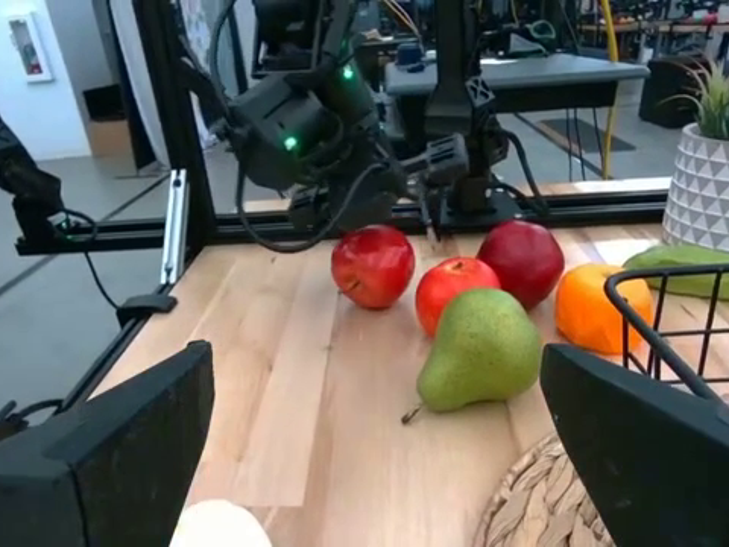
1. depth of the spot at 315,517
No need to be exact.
29 cm
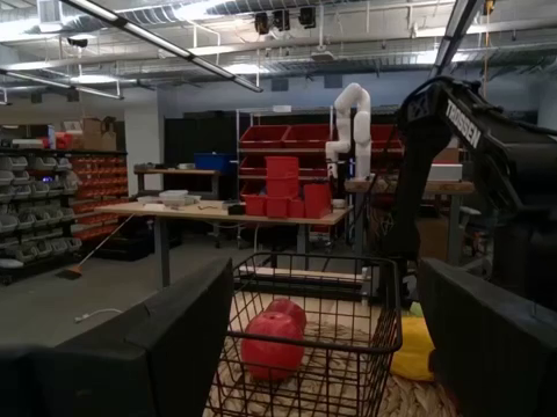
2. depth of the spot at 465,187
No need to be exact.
235 cm
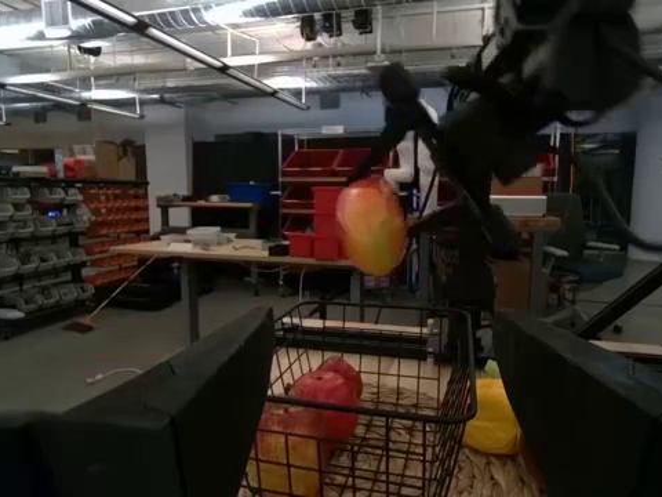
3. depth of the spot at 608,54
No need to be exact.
29 cm
